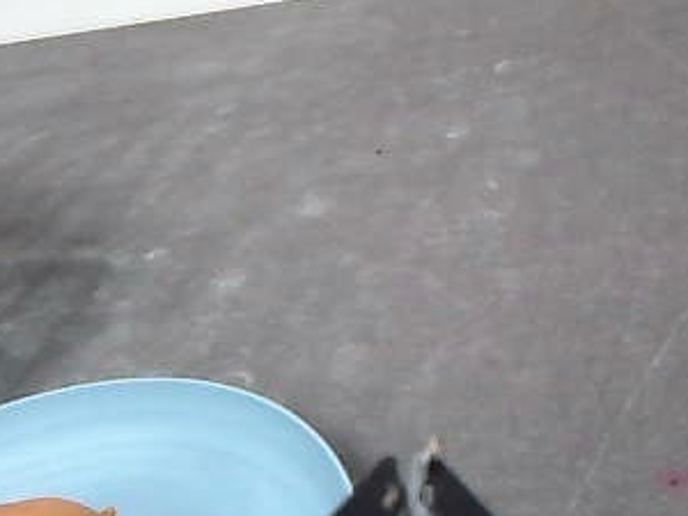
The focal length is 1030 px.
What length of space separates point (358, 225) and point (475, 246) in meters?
0.06

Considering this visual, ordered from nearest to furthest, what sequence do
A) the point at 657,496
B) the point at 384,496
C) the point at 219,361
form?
the point at 384,496, the point at 657,496, the point at 219,361

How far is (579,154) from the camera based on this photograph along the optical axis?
0.46 m

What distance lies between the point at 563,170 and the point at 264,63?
0.905 ft

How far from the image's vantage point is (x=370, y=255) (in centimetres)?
43.3

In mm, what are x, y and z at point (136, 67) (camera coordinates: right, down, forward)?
(-141, -130, 722)

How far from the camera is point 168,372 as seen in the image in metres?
0.40

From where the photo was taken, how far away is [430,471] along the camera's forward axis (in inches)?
4.99

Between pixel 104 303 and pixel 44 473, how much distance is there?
0.383 ft

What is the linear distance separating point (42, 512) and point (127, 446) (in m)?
0.09

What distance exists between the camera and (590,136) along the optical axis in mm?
475

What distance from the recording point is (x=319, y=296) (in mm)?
414

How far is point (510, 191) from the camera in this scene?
449 mm

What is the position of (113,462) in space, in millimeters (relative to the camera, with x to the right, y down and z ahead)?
(-76, 68, 346)

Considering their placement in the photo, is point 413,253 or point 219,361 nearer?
point 219,361

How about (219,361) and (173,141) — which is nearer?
(219,361)

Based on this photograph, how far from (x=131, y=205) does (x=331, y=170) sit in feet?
0.34

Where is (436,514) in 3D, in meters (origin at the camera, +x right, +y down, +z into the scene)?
(0.010, 0.028, 0.110)

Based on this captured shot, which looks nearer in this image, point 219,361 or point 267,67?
point 219,361

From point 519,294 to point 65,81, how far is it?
0.46 m

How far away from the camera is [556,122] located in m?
0.50

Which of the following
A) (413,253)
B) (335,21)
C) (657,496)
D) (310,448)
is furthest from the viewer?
(335,21)

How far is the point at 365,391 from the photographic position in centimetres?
35.5
